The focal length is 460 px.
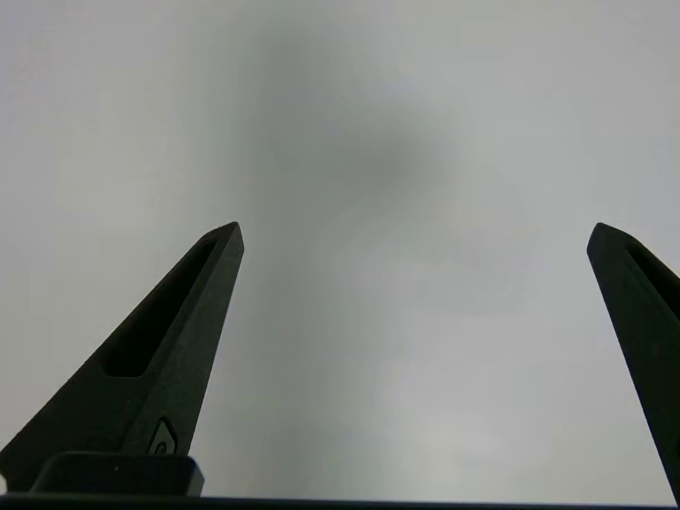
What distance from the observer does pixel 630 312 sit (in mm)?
102

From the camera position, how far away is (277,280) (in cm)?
32.1

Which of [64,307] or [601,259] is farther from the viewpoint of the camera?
[64,307]

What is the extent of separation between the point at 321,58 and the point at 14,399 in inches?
12.27

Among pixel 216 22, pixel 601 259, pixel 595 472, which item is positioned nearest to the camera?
pixel 601 259

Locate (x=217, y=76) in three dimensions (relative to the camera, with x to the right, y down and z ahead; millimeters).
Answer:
(-87, -128, 335)

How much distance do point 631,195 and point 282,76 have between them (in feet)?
0.887

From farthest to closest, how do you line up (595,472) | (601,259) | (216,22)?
(216,22) → (595,472) → (601,259)

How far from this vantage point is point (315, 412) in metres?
0.310

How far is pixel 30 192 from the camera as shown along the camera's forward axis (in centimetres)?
32.9

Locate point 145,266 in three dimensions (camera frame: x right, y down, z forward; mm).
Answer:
(-132, 8, 323)

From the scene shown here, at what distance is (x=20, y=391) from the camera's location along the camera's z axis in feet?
1.031

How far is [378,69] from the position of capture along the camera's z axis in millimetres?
333

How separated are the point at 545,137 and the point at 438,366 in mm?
185

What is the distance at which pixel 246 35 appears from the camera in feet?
1.107

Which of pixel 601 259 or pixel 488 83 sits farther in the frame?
pixel 488 83

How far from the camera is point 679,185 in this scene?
0.323m

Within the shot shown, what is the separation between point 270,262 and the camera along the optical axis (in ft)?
1.056

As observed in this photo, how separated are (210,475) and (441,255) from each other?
215 millimetres

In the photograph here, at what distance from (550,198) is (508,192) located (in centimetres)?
3.1

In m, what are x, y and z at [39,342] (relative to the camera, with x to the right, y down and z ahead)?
(-0.200, 0.059, 0.318)

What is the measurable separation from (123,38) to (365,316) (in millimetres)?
264
